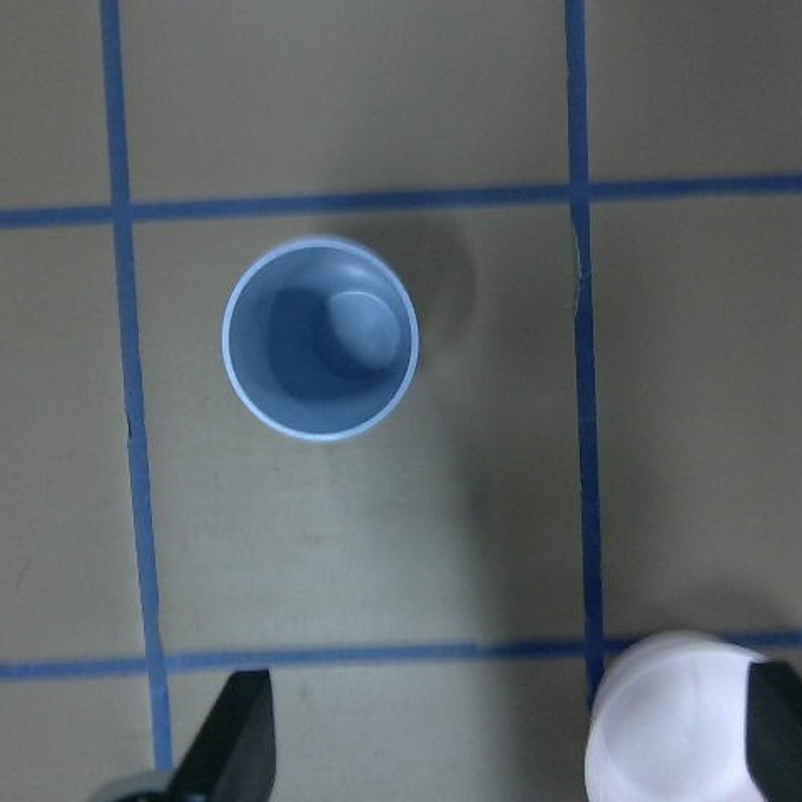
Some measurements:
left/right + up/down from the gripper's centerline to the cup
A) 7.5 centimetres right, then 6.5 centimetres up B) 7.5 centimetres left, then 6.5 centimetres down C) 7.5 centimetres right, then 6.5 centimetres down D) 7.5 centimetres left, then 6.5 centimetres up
D

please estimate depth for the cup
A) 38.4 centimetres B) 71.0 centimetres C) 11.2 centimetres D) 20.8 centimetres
A

